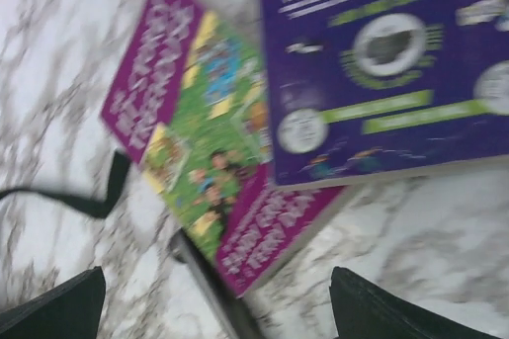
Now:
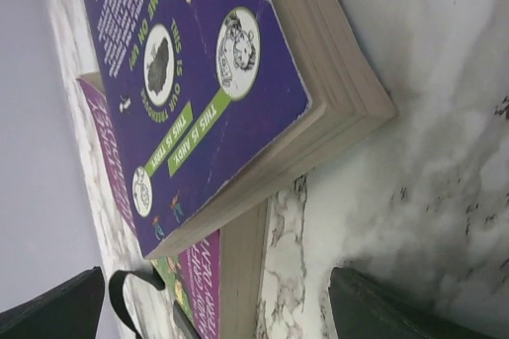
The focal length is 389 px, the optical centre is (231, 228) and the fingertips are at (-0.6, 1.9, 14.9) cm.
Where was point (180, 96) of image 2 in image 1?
[418, 81]
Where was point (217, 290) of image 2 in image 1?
[302, 230]
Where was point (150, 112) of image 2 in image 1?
[354, 73]
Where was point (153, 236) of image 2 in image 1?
[305, 172]
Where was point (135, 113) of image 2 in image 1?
[322, 63]
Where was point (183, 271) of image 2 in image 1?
[237, 205]
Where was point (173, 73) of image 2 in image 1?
[415, 60]
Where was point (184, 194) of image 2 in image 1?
[384, 152]
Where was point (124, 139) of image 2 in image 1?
[286, 77]
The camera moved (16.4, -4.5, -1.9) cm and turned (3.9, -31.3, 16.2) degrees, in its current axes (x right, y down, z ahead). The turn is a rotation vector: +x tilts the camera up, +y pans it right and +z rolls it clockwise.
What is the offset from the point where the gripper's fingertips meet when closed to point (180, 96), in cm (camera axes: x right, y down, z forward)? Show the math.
Match in image 1: (418, 81)
Lens distortion: small
With the camera's turn undone = (418, 81) rotated by (-3.9, 31.3, -16.2) degrees = (712, -70)
Shift in x = 712 - 180 = 532 px
Pixels from centre = 712 - 231 = 481 px
Depth = (focal length * move right - pixels from centre * move ahead) / shift = (389 * 16.4 - 481 * (-1.9)) / 532 = (6379.6 - (-913.9)) / 532 = 7293.5 / 532 = 13.7 cm
Right of the camera = (x - centre x) * depth / focal length = (180 - 231) * 13.7 / 389 = -1.8 cm
Down from the camera = (y - centre y) * depth / focal length = (96 - 228) * 13.7 / 389 = -4.6 cm
Offset = (right, down, depth) - fingertips = (-1.8, -4.6, 13.7) - (-0.6, 1.9, 14.9) = (-1.2, -6.5, -1.2) cm
Would closing now pinch that exact spot? no
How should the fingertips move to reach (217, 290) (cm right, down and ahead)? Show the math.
Match in image 1: (302, 230)
Lens distortion: small
With the camera's turn undone = (302, 230) rotated by (-3.9, 31.3, -16.2) degrees = (574, 198)
Shift in x = 574 - 217 = 357 px
Pixels from centre = 574 - 231 = 343 px
Depth = (focal length * move right - pixels from centre * move ahead) / shift = (389 * 16.4 - 343 * (-1.9)) / 357 = (6379.6 - (-651.7)) / 357 = 7031.3 / 357 = 19.7 cm
Right of the camera = (x - centre x) * depth / focal length = (217 - 231) * 19.7 / 389 = -0.7 cm
Down from the camera = (y - centre y) * depth / focal length = (290 - 228) * 19.7 / 389 = 3.1 cm
Offset = (right, down, depth) - fingertips = (-0.7, 3.1, 19.7) - (-0.6, 1.9, 14.9) = (-0.1, 1.2, 4.8) cm
Would closing now pinch that exact spot? no
